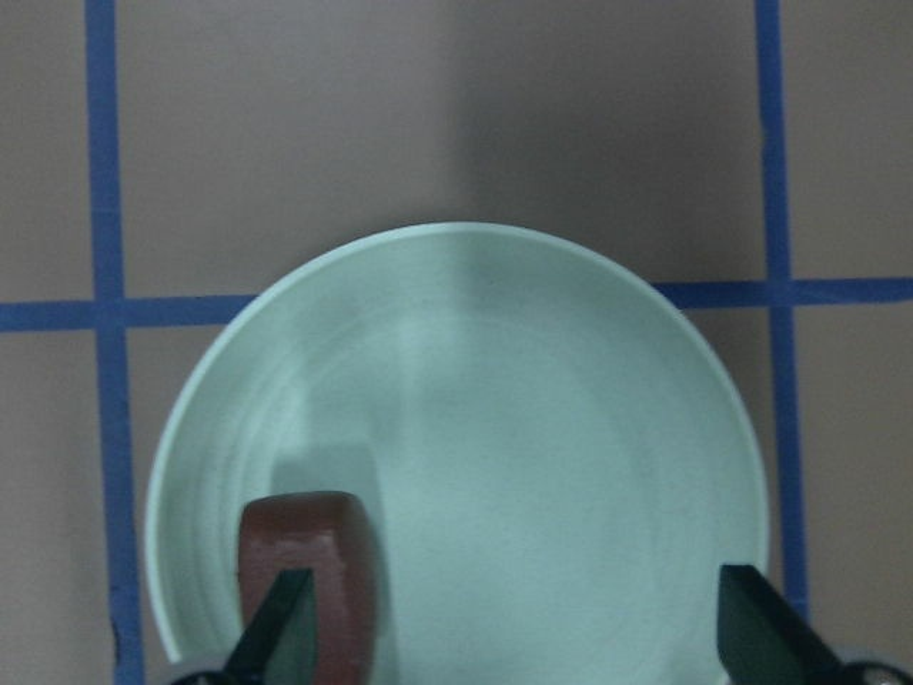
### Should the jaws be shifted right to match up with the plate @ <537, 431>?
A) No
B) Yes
B) Yes

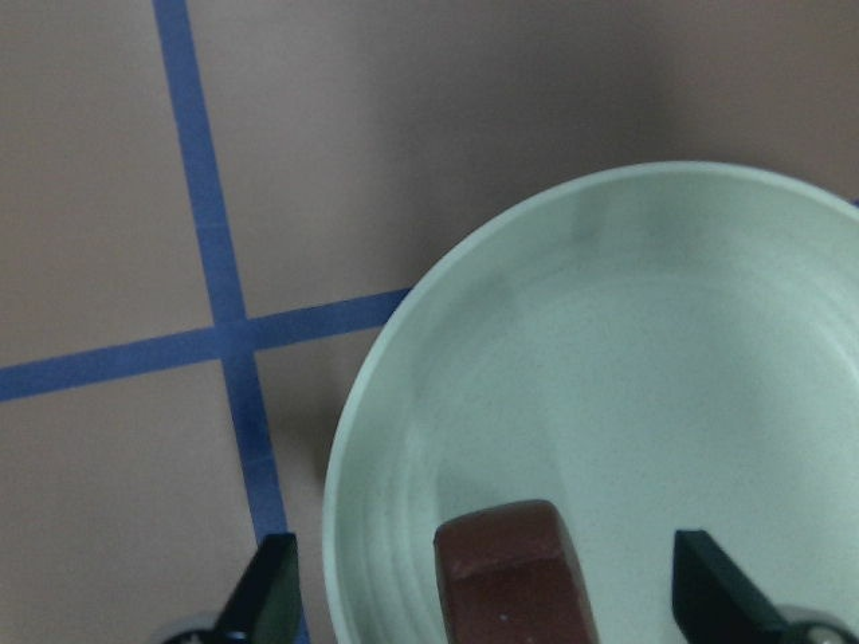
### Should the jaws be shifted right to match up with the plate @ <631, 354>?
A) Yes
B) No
A) Yes

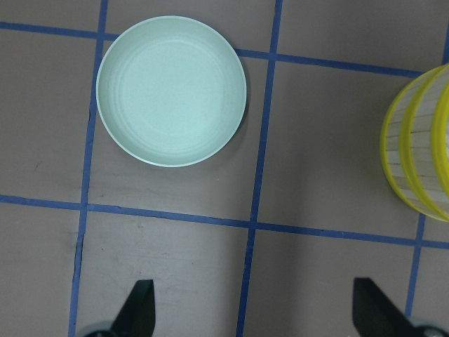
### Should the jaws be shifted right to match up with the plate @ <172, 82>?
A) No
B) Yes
A) No

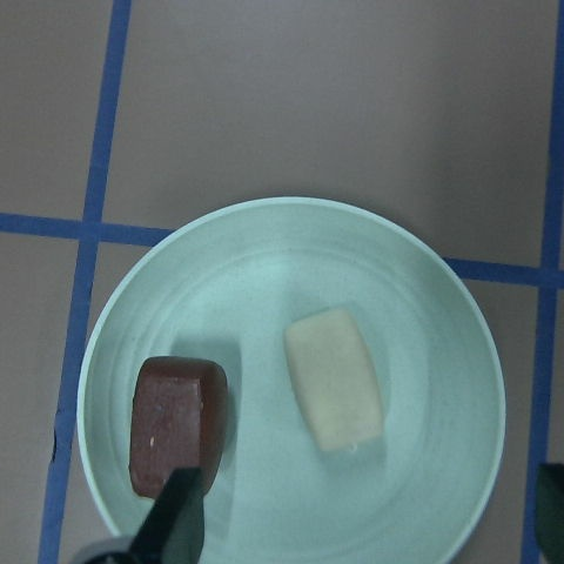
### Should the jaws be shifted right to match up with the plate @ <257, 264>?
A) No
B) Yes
A) No

